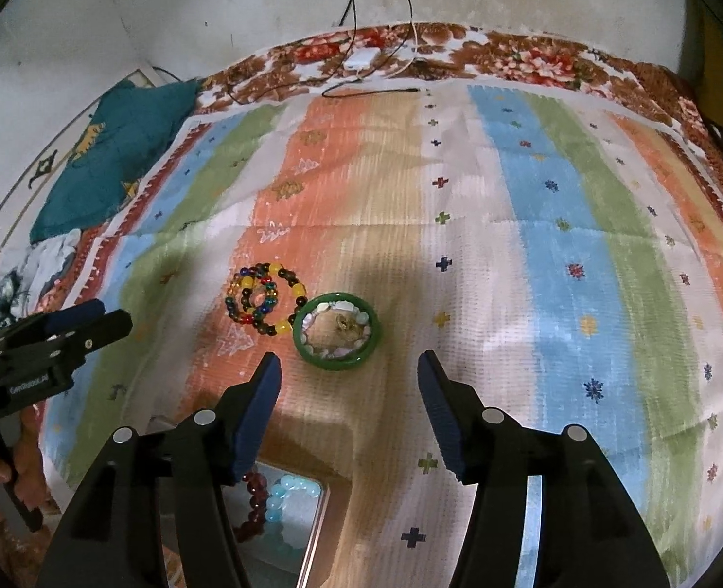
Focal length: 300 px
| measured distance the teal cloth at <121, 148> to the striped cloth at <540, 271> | 86 centimetres |
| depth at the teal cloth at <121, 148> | 49 centimetres |
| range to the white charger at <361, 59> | 60 centimetres |
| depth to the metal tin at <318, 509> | 12 centimetres |
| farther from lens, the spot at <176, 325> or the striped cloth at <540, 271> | the spot at <176, 325> |
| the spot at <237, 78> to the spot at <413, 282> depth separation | 42 centimetres |
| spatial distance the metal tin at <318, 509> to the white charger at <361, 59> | 87 centimetres |
